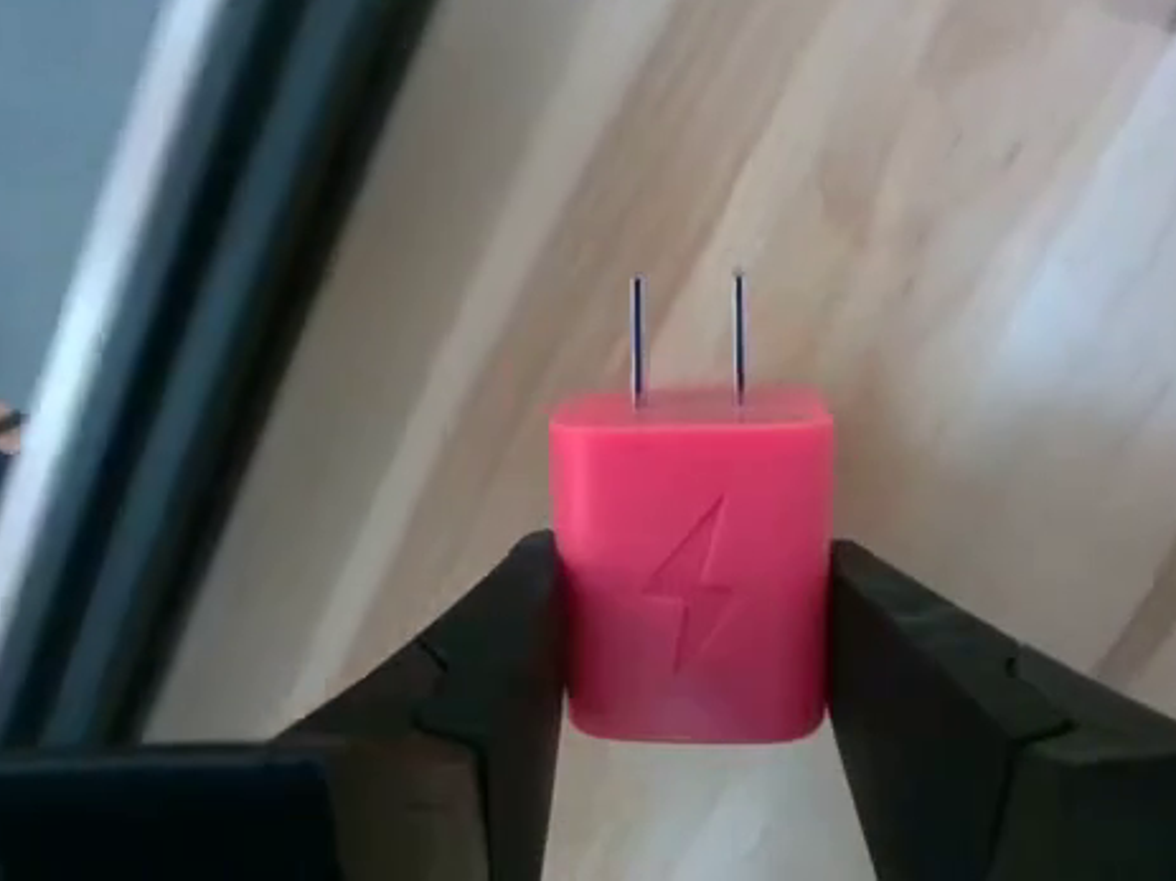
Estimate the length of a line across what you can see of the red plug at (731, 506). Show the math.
True span: about 3.1 cm
Edges: (552, 506), (831, 506)
Apparent span = 831 - 552 = 279 px
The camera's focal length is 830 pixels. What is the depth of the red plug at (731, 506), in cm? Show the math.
Depth = focal length * true span / apparent span = 830 * 3.1 / 279 = 9.2 cm
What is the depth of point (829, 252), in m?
0.120
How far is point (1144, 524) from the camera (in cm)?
11.9
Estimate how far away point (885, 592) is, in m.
0.087
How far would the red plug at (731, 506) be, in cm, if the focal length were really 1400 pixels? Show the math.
Depth = focal length * true span / apparent span = 1400 * 3.1 / 279 = 15.6 cm
